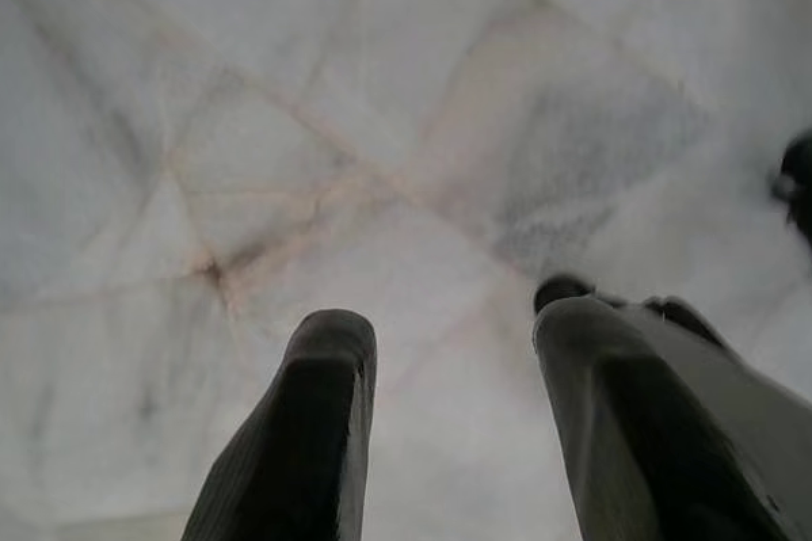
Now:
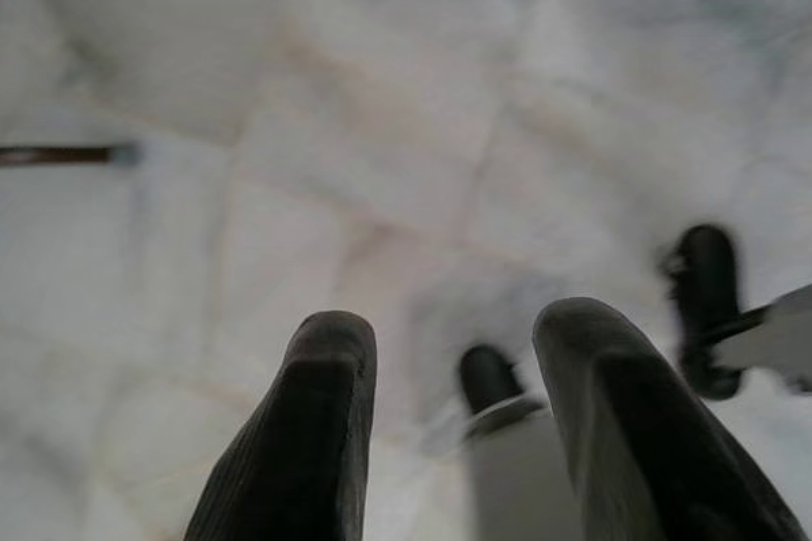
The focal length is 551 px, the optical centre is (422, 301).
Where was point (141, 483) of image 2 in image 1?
[207, 193]
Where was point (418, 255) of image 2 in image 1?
[567, 42]
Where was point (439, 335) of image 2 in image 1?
[557, 135]
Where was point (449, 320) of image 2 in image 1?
[572, 123]
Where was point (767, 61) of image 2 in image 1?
out of view
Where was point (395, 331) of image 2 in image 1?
[513, 115]
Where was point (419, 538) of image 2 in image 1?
[457, 336]
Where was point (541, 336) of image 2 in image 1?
on the gripper
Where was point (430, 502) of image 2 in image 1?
[481, 303]
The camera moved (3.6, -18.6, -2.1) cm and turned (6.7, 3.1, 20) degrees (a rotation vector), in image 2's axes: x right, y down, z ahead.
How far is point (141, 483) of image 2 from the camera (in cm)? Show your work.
Same point in image 1: (207, 193)
Lens distortion: small
Without the rotation = (207, 193) rotated by (-6.7, -3.1, -20) degrees = (161, 342)
Parallax in y = 342 - 483 = -141 px
Pixels from centre = 342 - 301 = 41 px
Depth = (focal length * move down - pixels from centre * move ahead) / parallax = (551 * (-18.6) - 41 * (-2.1)) / (-141) = (-10248.6 - (-86.1)) / (-141) = -10162.5 / (-141) = 72.1 cm
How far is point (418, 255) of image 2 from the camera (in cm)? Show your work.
Same point in image 1: (567, 42)
Lens distortion: small
Without the rotation = (567, 42) rotated by (-6.7, -3.1, -20) degrees = (449, 91)
Parallax in y = 91 - 255 = -164 px
Pixels from centre = 91 - 301 = -210 px
Depth = (focal length * move down - pixels from centre * move ahead) / parallax = (551 * (-18.6) - (-210) * (-2.1)) / (-164) = (-10248.6 - 441) / (-164) = -10689.6 / (-164) = 65.2 cm
